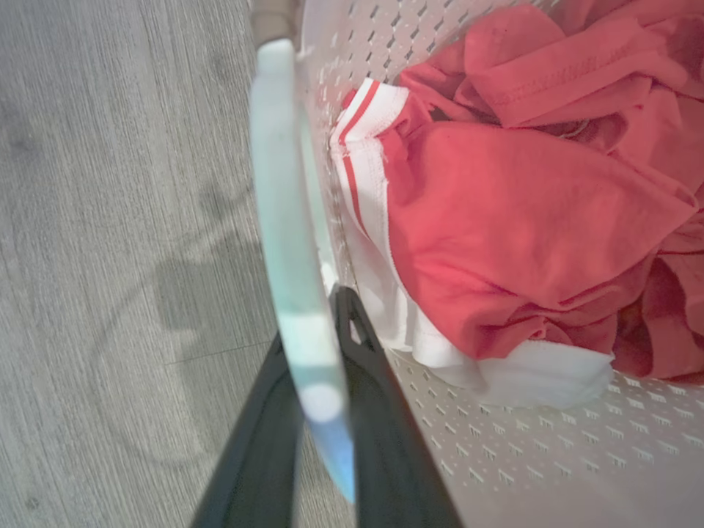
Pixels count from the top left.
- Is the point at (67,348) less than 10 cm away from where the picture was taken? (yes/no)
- no
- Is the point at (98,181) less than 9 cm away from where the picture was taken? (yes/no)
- no
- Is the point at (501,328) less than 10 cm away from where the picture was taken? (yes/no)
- no
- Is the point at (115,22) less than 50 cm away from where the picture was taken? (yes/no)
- yes
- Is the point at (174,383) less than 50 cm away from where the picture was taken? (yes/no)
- yes
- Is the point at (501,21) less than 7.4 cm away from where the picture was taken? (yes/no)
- no
